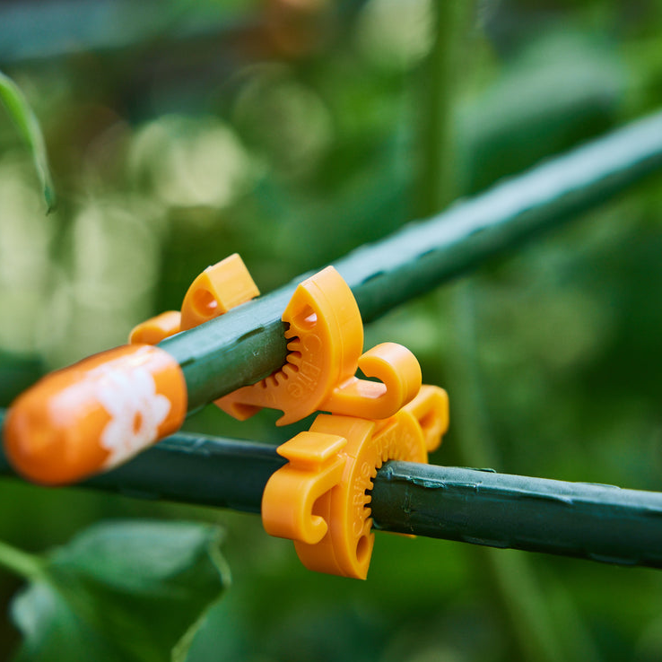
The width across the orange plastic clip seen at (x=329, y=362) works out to 0.025 m.
